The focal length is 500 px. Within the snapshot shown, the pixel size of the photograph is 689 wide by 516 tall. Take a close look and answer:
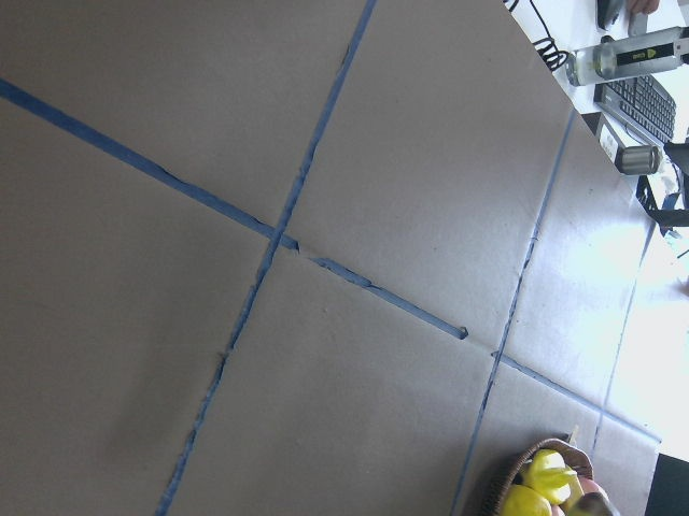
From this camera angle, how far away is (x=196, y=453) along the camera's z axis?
39.6 centimetres

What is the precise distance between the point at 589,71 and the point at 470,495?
2.512ft

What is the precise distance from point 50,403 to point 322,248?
9.60 inches

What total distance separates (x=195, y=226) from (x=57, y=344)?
12.3 cm

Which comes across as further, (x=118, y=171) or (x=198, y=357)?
(x=198, y=357)

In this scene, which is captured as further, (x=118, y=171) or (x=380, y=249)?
(x=380, y=249)

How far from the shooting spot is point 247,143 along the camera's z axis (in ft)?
1.33

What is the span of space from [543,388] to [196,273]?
0.60m

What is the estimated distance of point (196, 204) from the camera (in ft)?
1.25

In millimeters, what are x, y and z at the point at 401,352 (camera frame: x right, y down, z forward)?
(61, 100, 547)

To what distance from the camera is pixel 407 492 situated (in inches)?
22.56

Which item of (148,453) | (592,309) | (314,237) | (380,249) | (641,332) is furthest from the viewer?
(641,332)

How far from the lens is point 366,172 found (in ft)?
1.62

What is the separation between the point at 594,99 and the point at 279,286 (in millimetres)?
885

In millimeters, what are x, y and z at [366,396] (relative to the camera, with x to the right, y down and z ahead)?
(22, 140, 517)

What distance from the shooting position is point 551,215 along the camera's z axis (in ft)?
2.44

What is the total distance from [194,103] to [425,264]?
303 mm

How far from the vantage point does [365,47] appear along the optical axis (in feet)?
1.57

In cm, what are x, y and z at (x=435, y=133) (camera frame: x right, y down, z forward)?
(10.0, -14.1, 55.6)

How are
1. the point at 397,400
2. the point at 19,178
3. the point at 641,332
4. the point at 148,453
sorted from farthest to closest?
the point at 641,332
the point at 397,400
the point at 148,453
the point at 19,178

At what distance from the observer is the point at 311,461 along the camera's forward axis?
0.48m

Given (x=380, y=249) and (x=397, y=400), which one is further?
(x=397, y=400)

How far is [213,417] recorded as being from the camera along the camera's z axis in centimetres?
40.4
